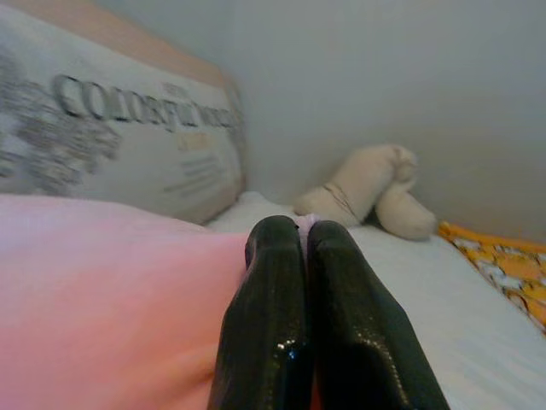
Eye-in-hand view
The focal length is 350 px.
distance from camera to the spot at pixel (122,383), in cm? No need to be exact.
Depth: 8 cm.
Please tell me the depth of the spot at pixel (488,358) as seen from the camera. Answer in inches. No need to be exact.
Depth: 22 in.
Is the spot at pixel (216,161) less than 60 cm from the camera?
no
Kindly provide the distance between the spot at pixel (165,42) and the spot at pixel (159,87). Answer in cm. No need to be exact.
It's about 15 cm.
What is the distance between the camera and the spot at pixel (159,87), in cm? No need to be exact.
That's 75 cm.
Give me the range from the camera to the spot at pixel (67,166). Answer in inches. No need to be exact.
Roughly 20 in from the viewpoint.
